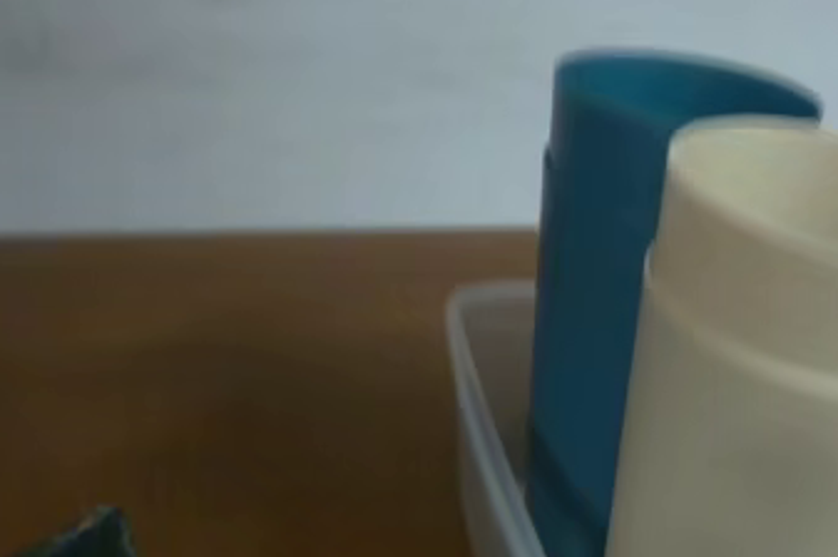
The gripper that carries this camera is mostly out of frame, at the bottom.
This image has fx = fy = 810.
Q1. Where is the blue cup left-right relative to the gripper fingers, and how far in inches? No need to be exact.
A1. It's 1 inch right.

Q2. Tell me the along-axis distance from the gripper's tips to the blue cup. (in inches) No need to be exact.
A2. About 7 inches along the axis.

